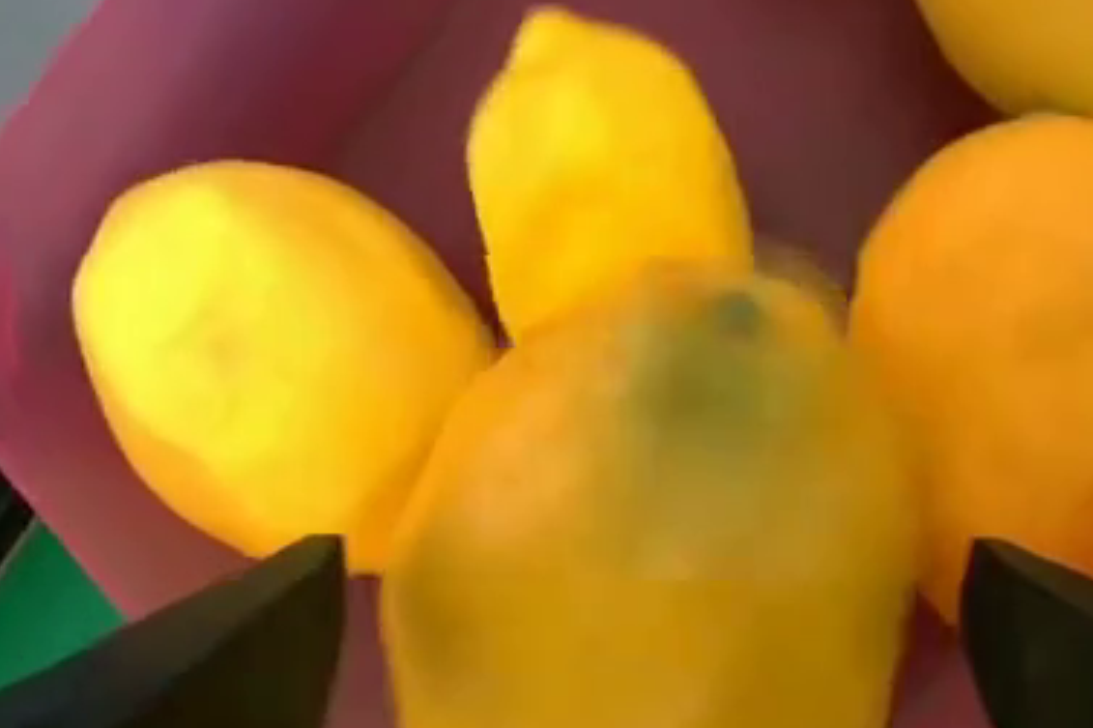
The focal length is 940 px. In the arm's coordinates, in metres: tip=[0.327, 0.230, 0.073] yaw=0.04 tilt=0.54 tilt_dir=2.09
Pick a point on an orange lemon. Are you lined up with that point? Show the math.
Orange lemon: pixel (656, 581)
Going straight down, the gripper lands at: (663, 577)
Offset right in the image ≈ 0.001 m
Offset up in the image ≈ 0.000 m
Image right, in the arm's axes = (cos(yaw), sin(yaw)) = (cos(0.04), sin(0.04)) = (0.999, 0.040)
Image up, in the arm's axes = (-sin(yaw), cos(yaw)) = (-0.040, 0.999)
Move = offset right × image right + offset up × image up = 0.001 × (0.999, 0.040) + 0.000 × (-0.040, 0.999) = (0.001, 0.000) m
Goal = tip + move = (0.327, 0.230) + (0.001, 0.000) = (0.328, 0.230) m
Distance to move = √(0.001² + 0.000²) = 0.001 m
Lined up (within 0.02 m)? 0.001 < 0.02, so yes
